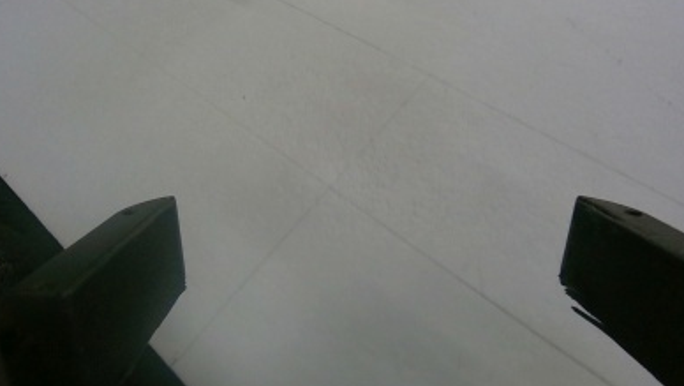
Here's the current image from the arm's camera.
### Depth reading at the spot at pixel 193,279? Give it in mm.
182 mm or so.

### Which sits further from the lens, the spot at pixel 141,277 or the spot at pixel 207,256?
That would be the spot at pixel 207,256.

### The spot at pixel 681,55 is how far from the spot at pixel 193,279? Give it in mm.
approx 293 mm

